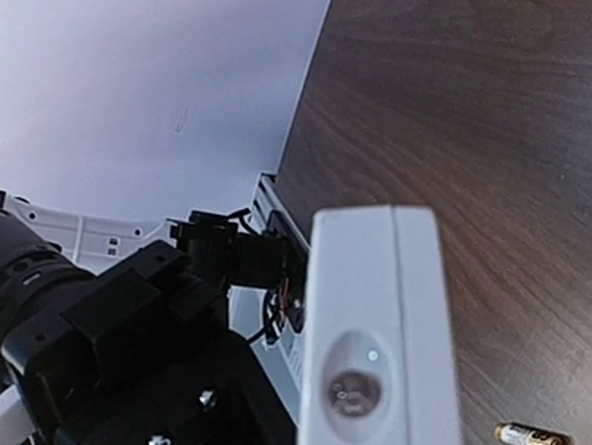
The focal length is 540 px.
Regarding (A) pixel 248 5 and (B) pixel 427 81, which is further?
(A) pixel 248 5

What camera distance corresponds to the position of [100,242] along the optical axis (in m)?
0.517

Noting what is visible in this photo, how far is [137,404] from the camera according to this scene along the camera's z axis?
14.3cm

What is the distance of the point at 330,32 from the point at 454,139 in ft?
1.126

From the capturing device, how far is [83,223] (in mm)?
507

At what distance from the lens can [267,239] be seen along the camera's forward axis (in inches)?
24.40

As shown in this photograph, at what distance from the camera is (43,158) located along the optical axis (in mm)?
714

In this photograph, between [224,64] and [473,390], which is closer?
[473,390]

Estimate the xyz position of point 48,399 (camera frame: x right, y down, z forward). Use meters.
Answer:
(-0.070, 0.048, 0.133)

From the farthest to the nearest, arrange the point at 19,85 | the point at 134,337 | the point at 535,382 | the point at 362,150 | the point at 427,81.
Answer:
the point at 19,85 → the point at 362,150 → the point at 427,81 → the point at 535,382 → the point at 134,337

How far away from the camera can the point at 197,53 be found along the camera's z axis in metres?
0.706

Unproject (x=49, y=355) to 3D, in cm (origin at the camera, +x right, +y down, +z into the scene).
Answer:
(-6.5, 3.3, 12.8)

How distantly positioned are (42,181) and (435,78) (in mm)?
580

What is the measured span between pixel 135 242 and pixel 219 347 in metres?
0.404

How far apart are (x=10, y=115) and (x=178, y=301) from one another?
2.174ft

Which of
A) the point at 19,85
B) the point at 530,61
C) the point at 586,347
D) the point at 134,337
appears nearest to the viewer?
the point at 134,337

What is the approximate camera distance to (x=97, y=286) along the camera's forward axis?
0.148 metres

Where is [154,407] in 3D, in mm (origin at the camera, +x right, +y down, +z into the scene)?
(-41, 52, 144)

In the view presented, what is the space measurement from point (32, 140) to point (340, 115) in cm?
44.2

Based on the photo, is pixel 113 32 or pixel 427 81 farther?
pixel 113 32

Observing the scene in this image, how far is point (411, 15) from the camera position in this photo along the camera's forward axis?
0.457 m

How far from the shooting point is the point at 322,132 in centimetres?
61.5

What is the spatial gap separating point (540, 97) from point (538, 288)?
11.3 cm
